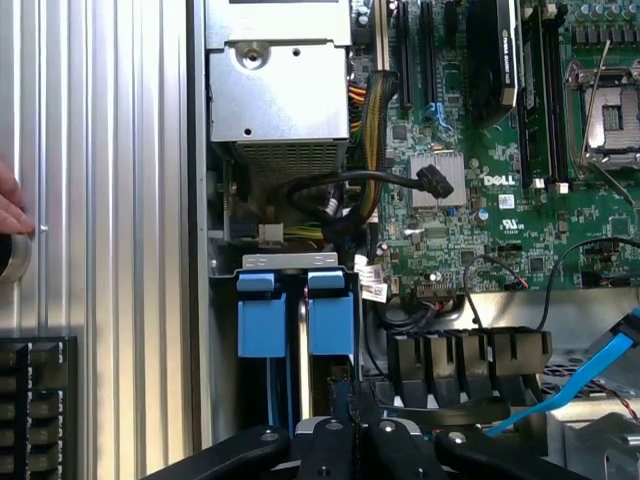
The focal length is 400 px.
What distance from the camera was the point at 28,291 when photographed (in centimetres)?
33.7

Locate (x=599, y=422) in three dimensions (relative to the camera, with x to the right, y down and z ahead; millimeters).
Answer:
(150, 95, 208)

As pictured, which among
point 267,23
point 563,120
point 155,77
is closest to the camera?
point 267,23

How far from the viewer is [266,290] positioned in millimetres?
181

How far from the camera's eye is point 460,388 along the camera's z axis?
247mm

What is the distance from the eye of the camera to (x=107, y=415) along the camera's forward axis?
1.093 ft

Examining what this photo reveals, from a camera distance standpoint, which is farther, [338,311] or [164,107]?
[164,107]

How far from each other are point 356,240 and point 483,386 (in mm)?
124

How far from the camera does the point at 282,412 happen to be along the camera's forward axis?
0.676 feet

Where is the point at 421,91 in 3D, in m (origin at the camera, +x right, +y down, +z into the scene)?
(0.087, -0.130, 0.333)

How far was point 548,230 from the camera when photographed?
33.0cm

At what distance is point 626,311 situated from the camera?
13.49 inches

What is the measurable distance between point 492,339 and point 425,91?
0.208 m

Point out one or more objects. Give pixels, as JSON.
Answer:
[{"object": "blue cable", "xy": [585, 376]}]

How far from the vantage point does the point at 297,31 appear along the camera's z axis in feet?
0.591

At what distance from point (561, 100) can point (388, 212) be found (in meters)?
0.175

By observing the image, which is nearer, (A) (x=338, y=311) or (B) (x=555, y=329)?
(A) (x=338, y=311)

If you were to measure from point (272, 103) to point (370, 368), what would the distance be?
231 mm
